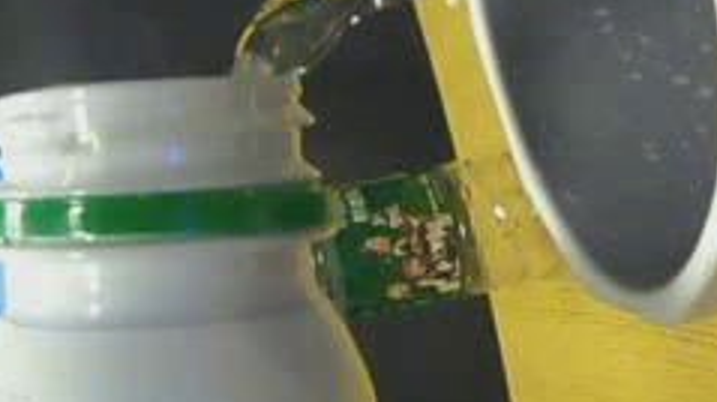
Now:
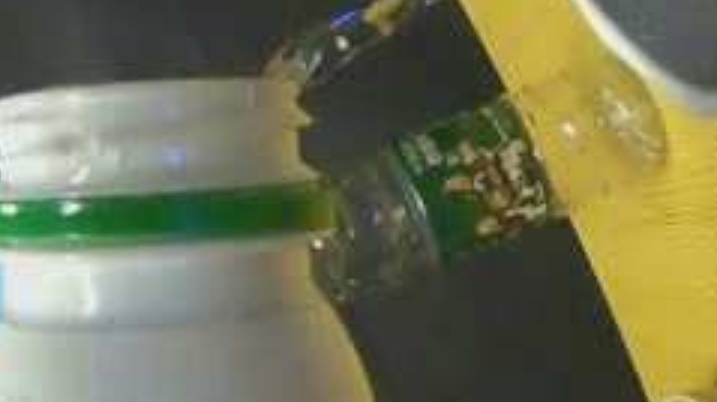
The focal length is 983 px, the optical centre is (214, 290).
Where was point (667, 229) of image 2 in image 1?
[579, 324]
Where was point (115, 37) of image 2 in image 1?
[86, 17]
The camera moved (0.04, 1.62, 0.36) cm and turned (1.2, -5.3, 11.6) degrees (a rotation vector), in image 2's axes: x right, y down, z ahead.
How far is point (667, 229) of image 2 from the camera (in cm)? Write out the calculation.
In image 1: (579, 324)
Lens distortion: too large to triangulate
Depth by eye ≈ 40.7 cm
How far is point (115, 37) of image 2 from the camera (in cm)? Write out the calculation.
In image 1: (86, 17)
Lens distortion: too large to triangulate
Depth by eye ≈ 80.3 cm
